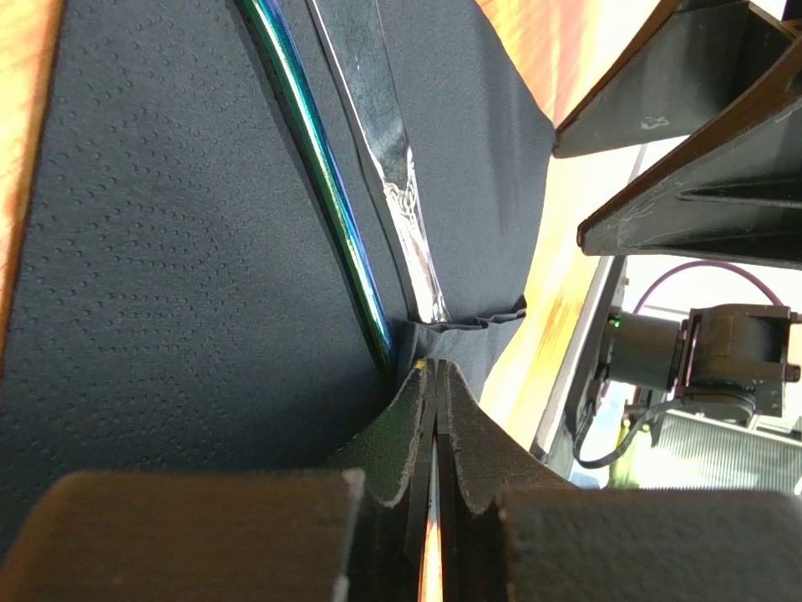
how far left or right do the fingers have to go to be in line with the silver knife
Answer:
Left: 0.013 m
How far must the jaws travel forward to reach the level of the silver knife?
Answer:
Roughly 0.021 m
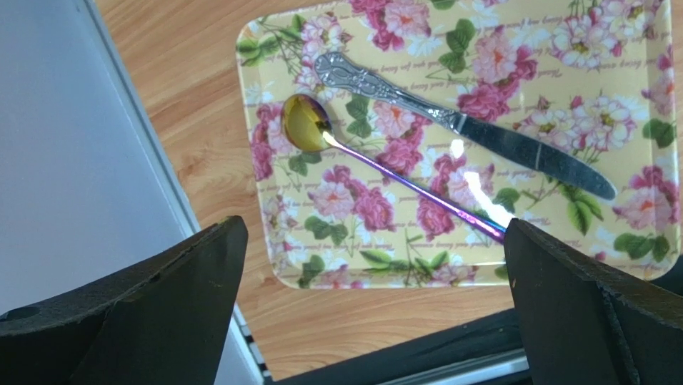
how far left or right do the fingers have to go to be in line with the slim knife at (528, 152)
Answer:
Right: 0.104 m
How far must the jaws travel forward to reach the level of the spoon?
Answer:
Roughly 0.176 m
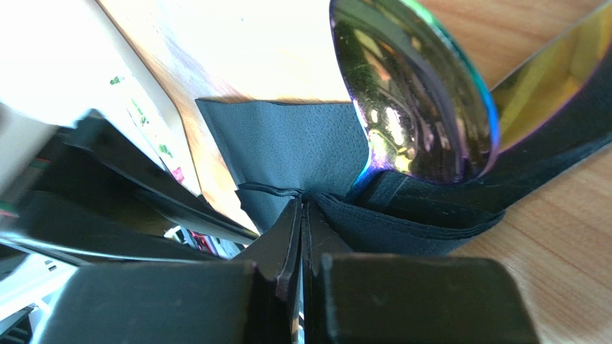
how far left or right do the fingers have to go to be in line with the spoon
Answer:
Right: 0.026 m
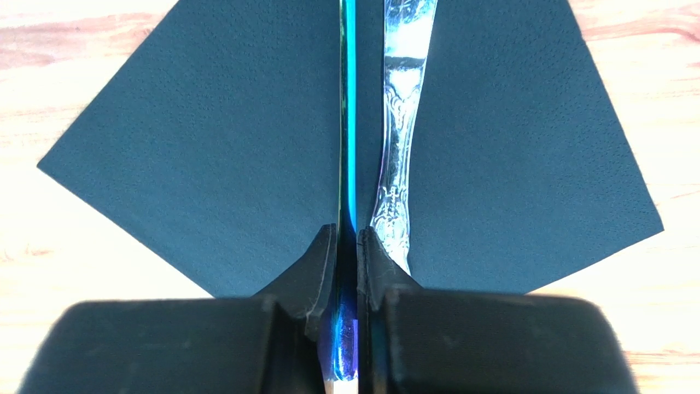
how far left or right do the fingers have to go to be in line with the black paper napkin at (195, 154)
Answer:
Left: 0.062 m
